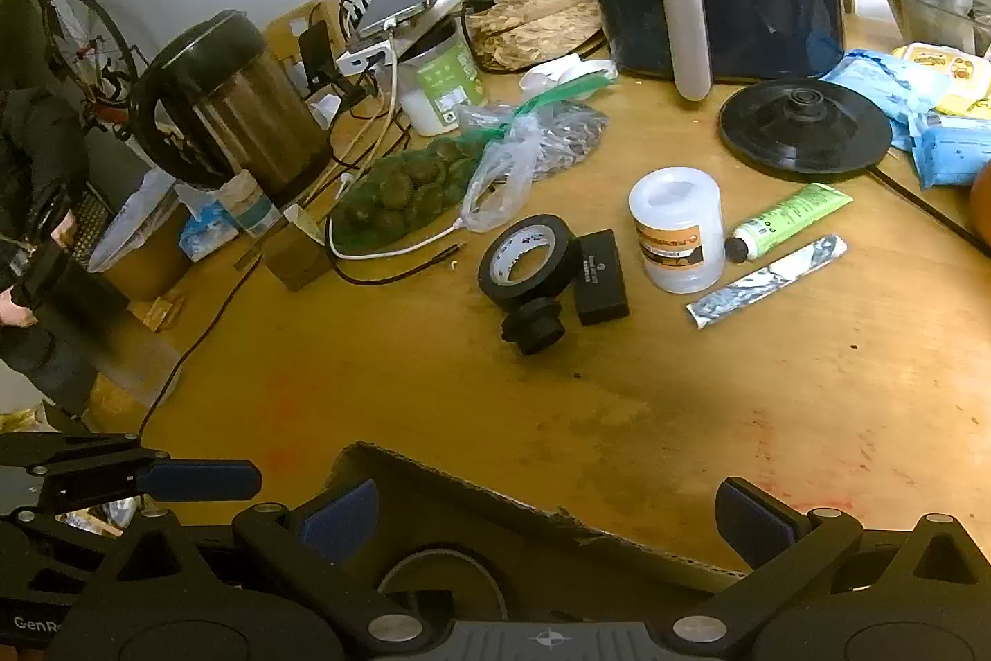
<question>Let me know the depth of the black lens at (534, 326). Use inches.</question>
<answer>12.2 in</answer>
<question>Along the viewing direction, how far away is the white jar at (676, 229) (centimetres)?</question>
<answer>28.1 cm</answer>
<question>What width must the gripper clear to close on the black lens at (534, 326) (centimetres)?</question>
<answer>3.8 cm</answer>
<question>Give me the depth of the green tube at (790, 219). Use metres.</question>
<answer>0.309 m</answer>
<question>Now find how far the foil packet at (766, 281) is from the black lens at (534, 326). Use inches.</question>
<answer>5.8 in</answer>
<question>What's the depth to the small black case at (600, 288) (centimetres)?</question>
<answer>32.9 cm</answer>
